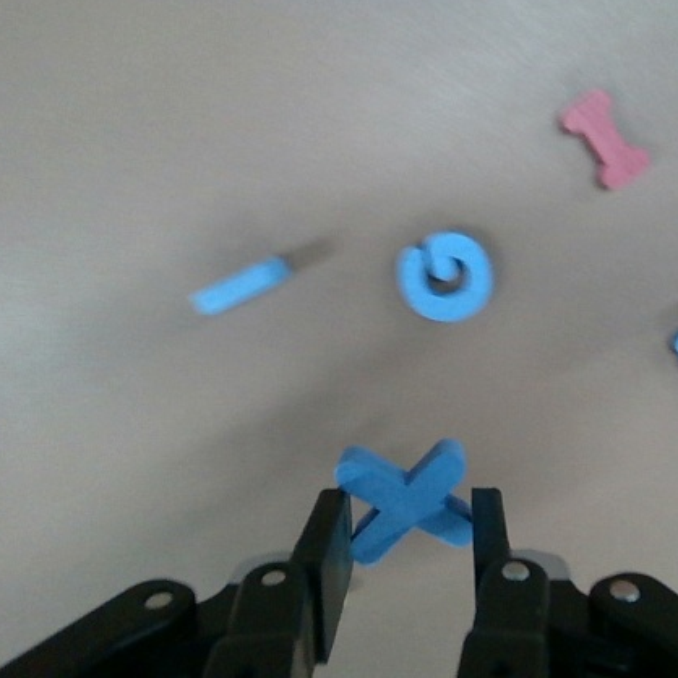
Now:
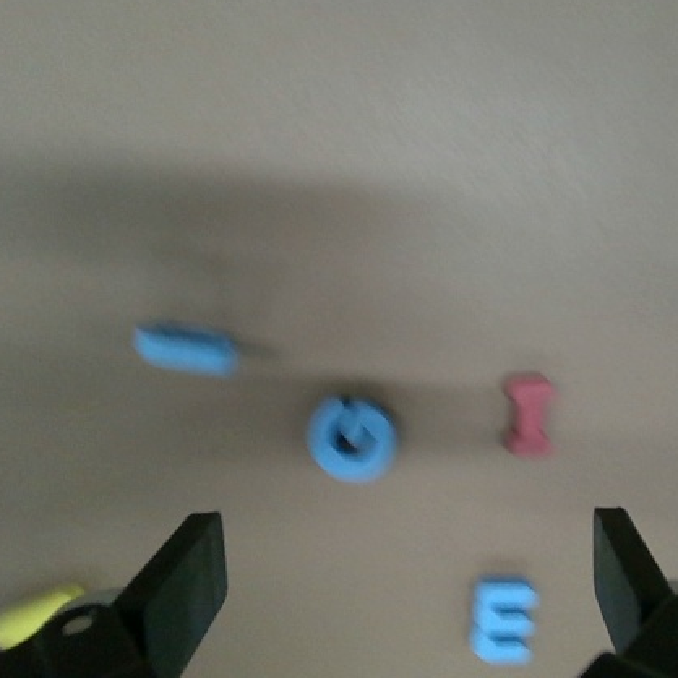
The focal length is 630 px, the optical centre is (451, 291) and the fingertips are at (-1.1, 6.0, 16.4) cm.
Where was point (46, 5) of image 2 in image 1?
out of view
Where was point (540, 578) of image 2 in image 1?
out of view
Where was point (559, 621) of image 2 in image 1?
out of view
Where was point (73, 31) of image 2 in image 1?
out of view
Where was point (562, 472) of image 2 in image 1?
[675, 173]
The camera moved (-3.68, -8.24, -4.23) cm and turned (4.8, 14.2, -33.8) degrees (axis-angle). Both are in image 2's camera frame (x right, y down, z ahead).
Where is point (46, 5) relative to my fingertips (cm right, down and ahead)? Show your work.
Match in image 1: out of view, so can't triangulate
Depth by eye ≈ 20.7 cm
Right of the camera ≈ -13.5 cm
Down from the camera ≈ -9.5 cm
Offset = (right, down, depth) - fingertips = (-13.5, -9.5, 20.7) - (-1.1, 6.0, 16.4) = (-12.4, -15.5, 4.3) cm
If I closed now, would that point be between the fingertips? no
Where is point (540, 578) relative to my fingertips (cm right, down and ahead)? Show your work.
Match in image 1: out of view, so can't triangulate
Depth by eye ≈ 27.3 cm
Right of the camera = (x - centre x) · depth / focal length = (540 - 451) · 27.3 / 630 = 3.9 cm
Down from the camera = (y - centre y) · depth / focal length = (578 - 291) · 27.3 / 630 = 12.4 cm
Offset = (right, down, depth) - fingertips = (3.9, 12.4, 27.3) - (-1.1, 6.0, 16.4) = (5.0, 6.4, 10.9) cm
If I closed now, would that point be between the fingertips? no
